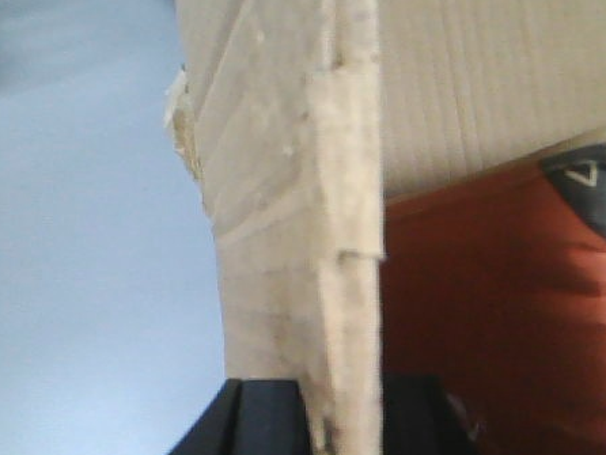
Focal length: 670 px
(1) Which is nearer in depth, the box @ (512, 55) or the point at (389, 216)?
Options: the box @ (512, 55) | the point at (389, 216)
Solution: the point at (389, 216)
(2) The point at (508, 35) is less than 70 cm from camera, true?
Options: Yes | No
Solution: Yes
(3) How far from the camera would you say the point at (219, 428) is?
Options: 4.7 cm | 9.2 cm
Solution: 9.2 cm
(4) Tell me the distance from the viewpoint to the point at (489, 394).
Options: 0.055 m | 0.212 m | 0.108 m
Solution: 0.212 m
